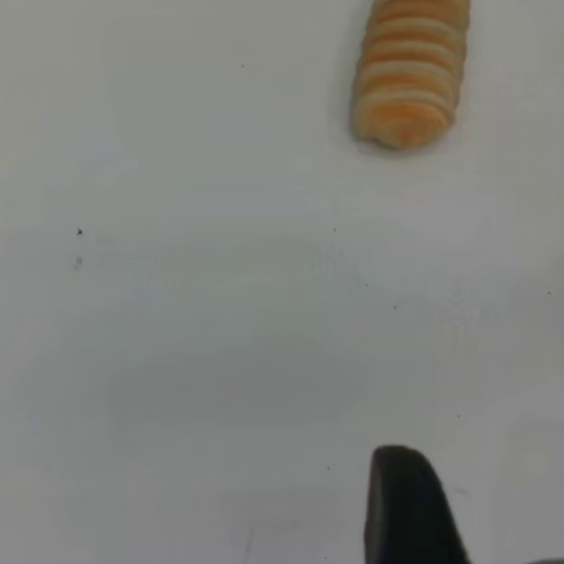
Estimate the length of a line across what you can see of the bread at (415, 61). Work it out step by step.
True size: about 6.5 cm
Edges: (360, 51), (464, 70)
Size in pixels = sqrt((464 - 360)^2 + (70 - 51)^2) = 106 px
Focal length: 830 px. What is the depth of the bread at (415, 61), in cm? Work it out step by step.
Distance from the camera = focal length * true size / size in pixels = 830 * 6.5 / 106 = 50.9 cm
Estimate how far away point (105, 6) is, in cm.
59.5
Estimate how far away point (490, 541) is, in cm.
41.8
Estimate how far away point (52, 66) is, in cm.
57.1
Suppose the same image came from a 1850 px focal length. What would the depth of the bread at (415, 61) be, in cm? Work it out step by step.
Distance from the camera = focal length * true size / size in pixels = 1850 * 6.5 / 106 = 113.4 cm
